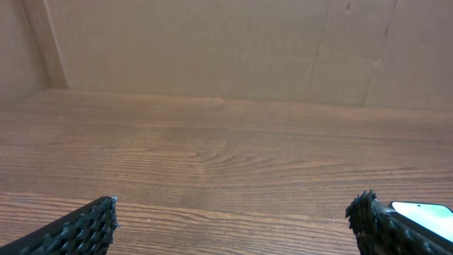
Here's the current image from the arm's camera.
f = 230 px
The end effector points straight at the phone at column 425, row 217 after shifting 253 mm to the right and 157 mm down.
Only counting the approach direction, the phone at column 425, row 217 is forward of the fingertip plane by 141 mm.
